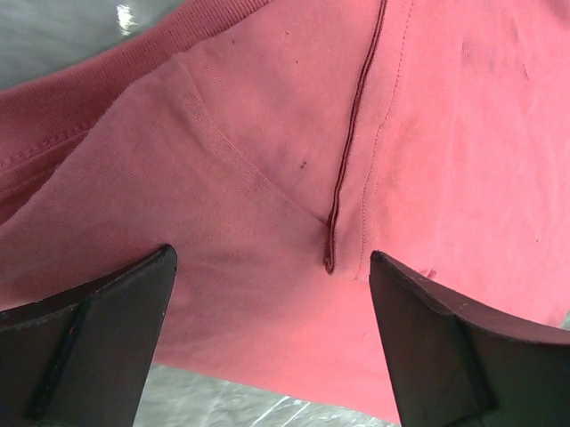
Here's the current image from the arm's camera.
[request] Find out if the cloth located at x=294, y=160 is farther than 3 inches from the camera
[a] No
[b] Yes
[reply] [b]
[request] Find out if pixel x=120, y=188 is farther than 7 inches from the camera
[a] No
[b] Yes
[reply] [a]
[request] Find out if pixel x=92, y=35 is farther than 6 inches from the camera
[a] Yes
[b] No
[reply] [b]
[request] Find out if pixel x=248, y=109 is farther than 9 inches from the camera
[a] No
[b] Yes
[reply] [a]
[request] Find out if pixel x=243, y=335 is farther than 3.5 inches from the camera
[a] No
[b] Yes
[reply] [b]
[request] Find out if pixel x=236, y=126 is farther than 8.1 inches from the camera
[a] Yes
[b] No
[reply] [b]
